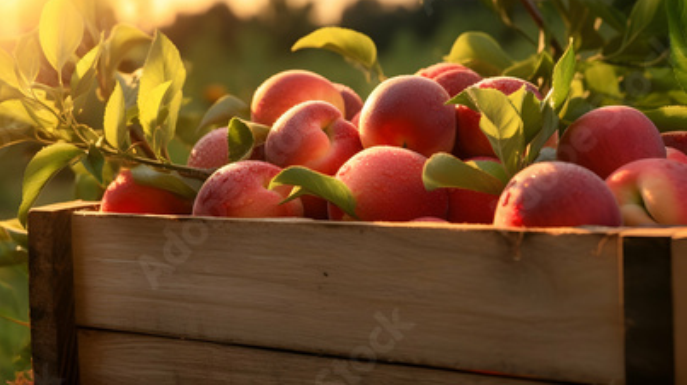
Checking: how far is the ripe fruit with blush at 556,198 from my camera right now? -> 672 millimetres, roughly.
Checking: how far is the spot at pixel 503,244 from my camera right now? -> 665 millimetres, roughly.
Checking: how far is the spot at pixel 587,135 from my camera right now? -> 755 millimetres, roughly.
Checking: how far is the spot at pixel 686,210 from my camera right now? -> 682 millimetres, roughly.
